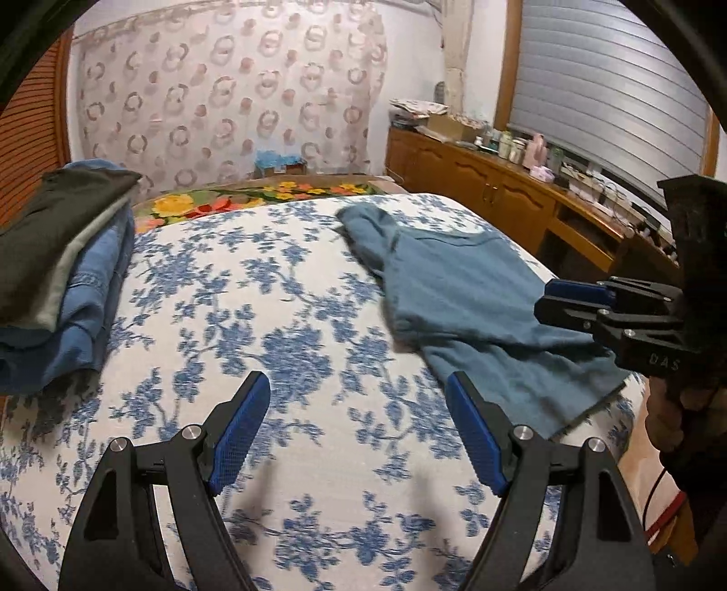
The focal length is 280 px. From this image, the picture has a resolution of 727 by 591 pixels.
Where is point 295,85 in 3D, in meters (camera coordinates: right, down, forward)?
(-0.396, -1.450, 1.402)

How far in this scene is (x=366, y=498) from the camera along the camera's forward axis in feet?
0.397

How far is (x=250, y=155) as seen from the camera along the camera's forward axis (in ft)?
5.283

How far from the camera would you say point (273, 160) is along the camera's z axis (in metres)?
1.613

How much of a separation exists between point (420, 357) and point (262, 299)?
0.431ft

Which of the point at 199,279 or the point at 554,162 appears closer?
the point at 199,279

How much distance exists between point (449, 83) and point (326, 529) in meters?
2.280

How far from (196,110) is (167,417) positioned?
1.917 meters

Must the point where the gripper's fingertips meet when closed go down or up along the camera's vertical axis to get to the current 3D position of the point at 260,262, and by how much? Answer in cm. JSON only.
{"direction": "up", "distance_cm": 7.8}

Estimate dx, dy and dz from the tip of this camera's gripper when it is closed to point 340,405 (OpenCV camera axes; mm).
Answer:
(-9, 25, 32)

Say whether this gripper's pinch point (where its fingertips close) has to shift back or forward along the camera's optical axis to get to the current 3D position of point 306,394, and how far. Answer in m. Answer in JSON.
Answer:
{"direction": "forward", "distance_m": 0.035}

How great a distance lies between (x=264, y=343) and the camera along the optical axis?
0.190 metres

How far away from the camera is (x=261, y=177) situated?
1600mm

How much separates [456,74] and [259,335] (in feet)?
7.258

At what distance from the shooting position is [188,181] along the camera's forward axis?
1.517 metres

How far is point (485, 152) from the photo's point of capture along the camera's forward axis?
4.709ft

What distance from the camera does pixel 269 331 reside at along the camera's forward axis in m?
0.199

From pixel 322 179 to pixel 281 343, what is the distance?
1279 mm

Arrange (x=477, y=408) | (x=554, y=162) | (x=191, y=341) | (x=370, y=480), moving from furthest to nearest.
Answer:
(x=554, y=162) > (x=191, y=341) > (x=370, y=480) > (x=477, y=408)

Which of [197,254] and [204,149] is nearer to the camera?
[197,254]

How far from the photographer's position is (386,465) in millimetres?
136

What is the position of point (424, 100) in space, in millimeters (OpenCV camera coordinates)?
(551, -1645, 1760)

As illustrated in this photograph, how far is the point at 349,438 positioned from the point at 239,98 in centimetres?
196.4

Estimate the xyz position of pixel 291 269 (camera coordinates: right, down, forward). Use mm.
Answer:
(-60, -35, 257)

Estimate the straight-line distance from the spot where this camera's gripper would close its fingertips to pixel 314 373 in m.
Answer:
0.054

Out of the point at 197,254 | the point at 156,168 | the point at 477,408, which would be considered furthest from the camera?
the point at 156,168

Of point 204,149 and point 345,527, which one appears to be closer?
point 345,527
